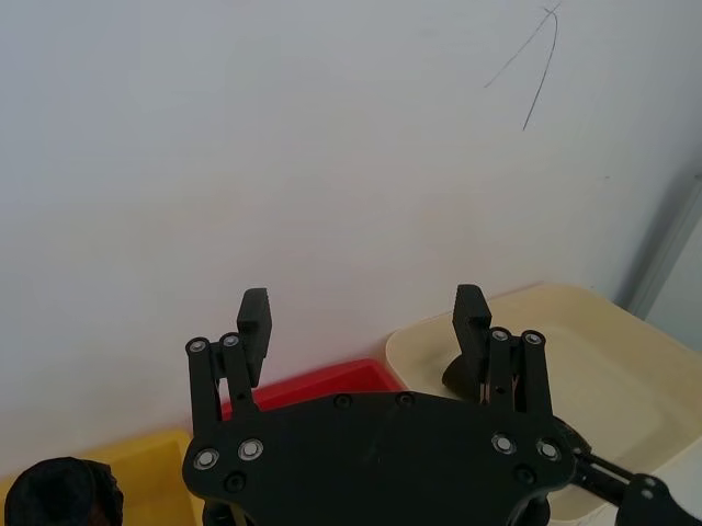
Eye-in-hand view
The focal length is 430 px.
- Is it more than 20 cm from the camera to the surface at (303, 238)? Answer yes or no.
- Yes
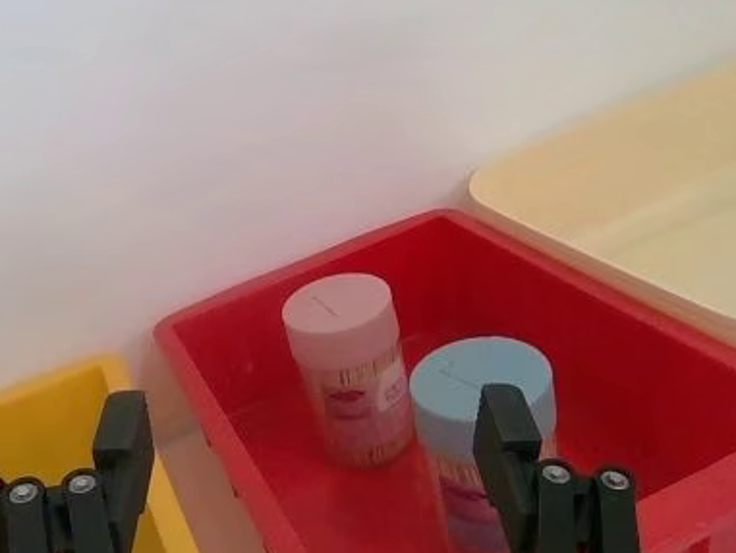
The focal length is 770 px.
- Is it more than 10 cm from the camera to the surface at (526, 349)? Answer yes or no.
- Yes
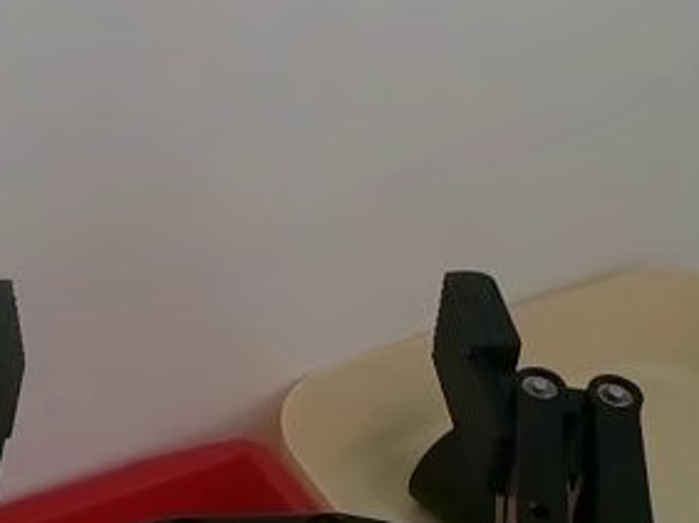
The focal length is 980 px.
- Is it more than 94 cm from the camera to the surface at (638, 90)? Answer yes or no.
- No
